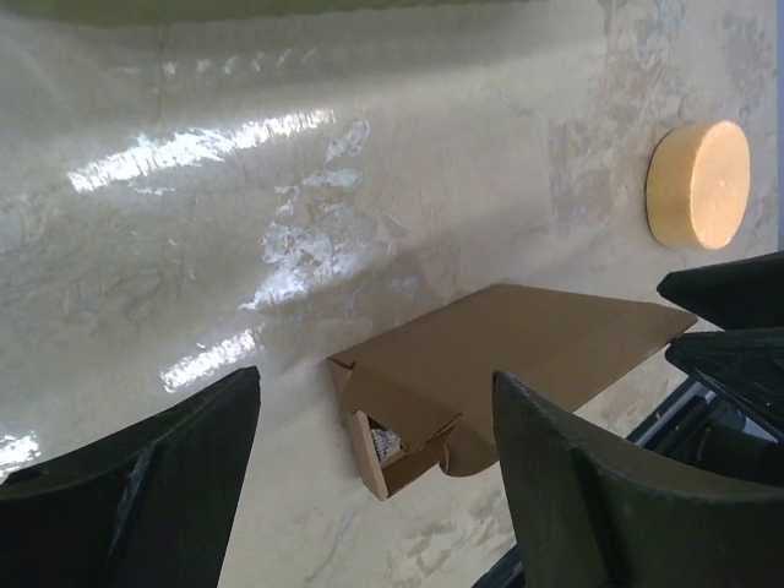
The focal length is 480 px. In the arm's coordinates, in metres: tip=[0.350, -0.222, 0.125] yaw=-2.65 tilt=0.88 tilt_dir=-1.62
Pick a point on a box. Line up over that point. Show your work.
Box: at (418, 382)
Spot straight below the gripper: (265, 325)
Gap right in the picture ≈ 0.046 m
Gap up in the picture ≈ -0.019 m
Picture right, in the arm's axes = (cos(yaw), sin(yaw)) = (cos(-2.65), sin(-2.65)) = (-0.882, -0.472)
Picture up, in the arm's axes = (-sin(yaw), cos(yaw)) = (0.472, -0.882)
Move = gap right * picture right + gap up * picture up = 0.046 * (-0.882, -0.472) + (-0.019) * (0.472, -0.882) = (-0.050, -0.005) m
Goal = tip + move = (0.350, -0.222) + (-0.050, -0.005) = (0.300, -0.227) m
Length of the move = sqrt((-0.050)^2 + (-0.005)^2) = 0.050 m
Lined up to begin with (within 0.02 m)? 0.050 >= 0.02, so no
